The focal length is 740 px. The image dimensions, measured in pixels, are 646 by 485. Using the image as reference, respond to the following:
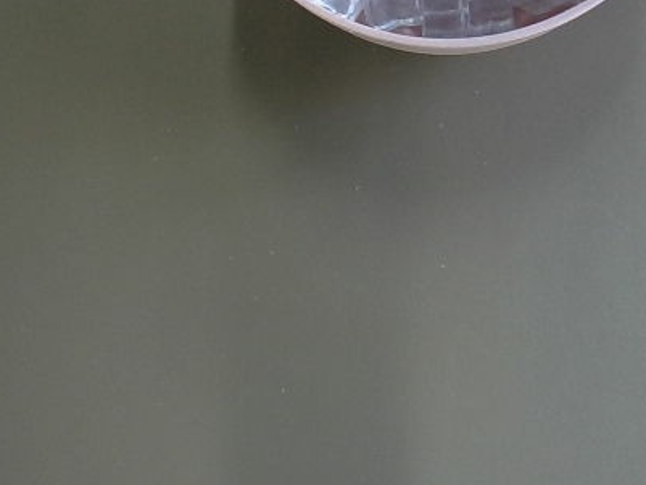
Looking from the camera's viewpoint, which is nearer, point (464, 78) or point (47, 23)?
point (464, 78)

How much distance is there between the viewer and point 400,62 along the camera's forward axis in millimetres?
370

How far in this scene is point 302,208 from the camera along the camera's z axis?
1.233ft

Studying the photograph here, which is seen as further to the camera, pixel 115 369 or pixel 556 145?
pixel 115 369

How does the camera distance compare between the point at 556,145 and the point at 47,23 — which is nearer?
the point at 556,145

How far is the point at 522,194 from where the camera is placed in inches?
14.21

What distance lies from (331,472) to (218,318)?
3.75 inches

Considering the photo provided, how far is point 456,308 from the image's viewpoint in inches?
14.36

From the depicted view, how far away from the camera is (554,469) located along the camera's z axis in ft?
1.172

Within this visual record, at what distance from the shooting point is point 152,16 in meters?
0.387

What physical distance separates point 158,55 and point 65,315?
0.141 meters

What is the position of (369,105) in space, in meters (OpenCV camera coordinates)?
(0.023, -0.069, 0.372)

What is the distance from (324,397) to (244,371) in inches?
1.67

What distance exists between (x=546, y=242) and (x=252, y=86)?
0.167m

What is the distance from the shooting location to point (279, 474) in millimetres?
376

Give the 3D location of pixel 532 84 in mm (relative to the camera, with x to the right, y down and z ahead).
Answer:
(103, -78, 361)

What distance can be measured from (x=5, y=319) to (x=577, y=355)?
11.40 inches

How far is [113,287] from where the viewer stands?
0.388m

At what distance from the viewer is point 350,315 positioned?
372 mm

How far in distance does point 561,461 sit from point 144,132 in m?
0.265

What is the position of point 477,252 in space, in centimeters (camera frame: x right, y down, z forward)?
(7.6, 0.5, 36.4)
